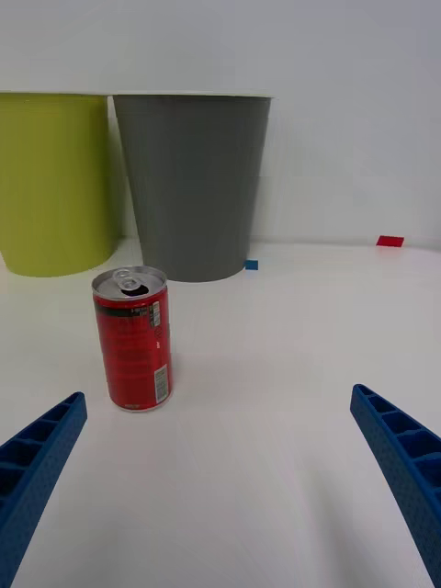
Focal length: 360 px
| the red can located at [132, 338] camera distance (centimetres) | 24.7 |
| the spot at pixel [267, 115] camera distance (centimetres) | 43.7 |
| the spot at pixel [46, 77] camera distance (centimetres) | 54.6 |
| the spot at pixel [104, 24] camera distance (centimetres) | 51.1 |
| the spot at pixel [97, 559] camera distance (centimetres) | 18.9 |
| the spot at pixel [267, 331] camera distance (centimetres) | 38.8 |
